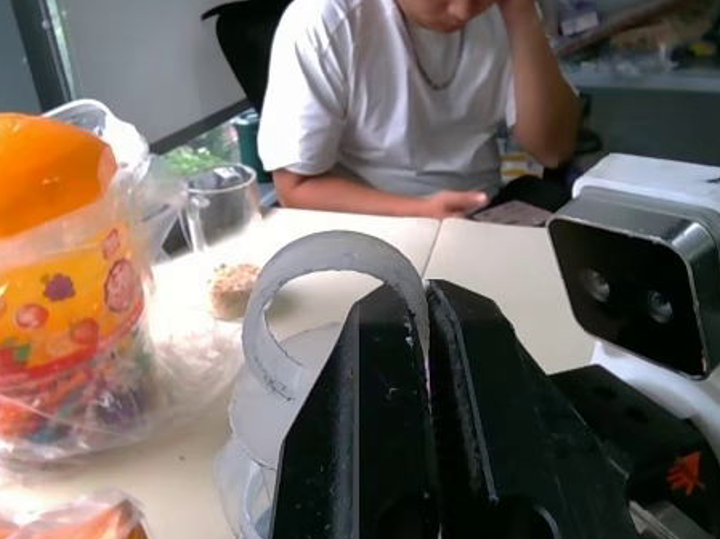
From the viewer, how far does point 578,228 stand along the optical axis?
0.486 ft

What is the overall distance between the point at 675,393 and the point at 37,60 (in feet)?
3.696

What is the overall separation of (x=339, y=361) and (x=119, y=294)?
1.136ft

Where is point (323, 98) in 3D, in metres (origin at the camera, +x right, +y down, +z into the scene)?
(-0.053, -0.249, 0.916)

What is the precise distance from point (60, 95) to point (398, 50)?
1.856 ft

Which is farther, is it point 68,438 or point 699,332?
point 68,438

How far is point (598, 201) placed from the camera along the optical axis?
0.484ft

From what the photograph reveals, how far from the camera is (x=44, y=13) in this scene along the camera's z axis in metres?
0.975

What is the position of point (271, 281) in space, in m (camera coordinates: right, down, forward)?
(-0.014, 0.002, 0.100)

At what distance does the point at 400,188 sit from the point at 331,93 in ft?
0.588

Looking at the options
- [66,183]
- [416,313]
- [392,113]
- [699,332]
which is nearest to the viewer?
[416,313]

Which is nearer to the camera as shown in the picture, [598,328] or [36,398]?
[598,328]

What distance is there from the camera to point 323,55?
0.898 metres

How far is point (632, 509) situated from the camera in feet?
0.446

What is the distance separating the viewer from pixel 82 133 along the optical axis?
381mm

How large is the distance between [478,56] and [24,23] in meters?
0.715

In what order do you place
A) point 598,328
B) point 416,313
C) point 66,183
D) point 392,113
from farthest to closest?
point 392,113
point 66,183
point 598,328
point 416,313

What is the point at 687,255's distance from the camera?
0.413 ft

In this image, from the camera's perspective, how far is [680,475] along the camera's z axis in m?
0.139

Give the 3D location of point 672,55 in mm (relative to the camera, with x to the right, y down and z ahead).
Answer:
(680, -467, 1359)

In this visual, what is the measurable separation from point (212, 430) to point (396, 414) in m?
0.393

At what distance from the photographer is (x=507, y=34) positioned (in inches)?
35.24
